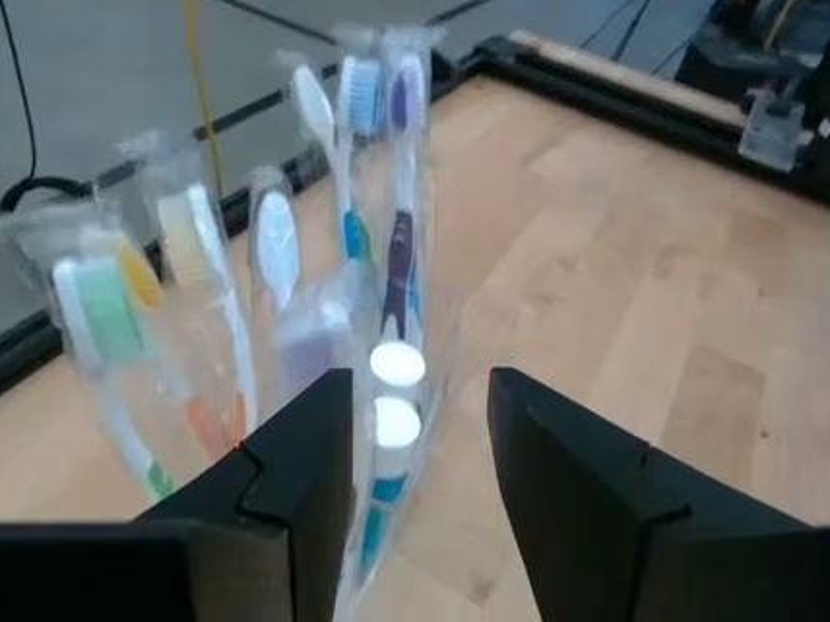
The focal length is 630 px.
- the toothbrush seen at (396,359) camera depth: 247 mm
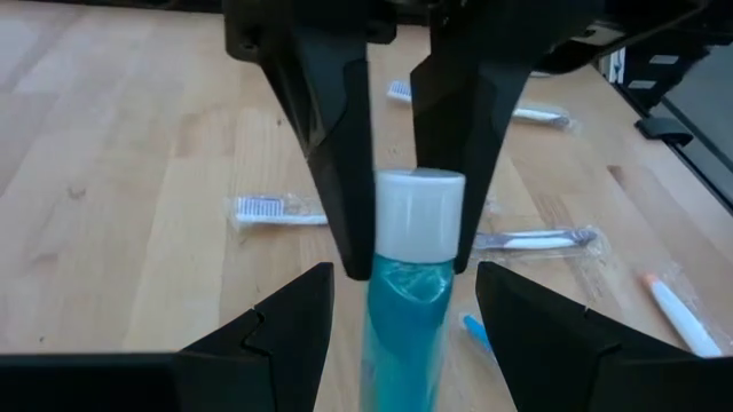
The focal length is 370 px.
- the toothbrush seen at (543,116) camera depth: 362 mm
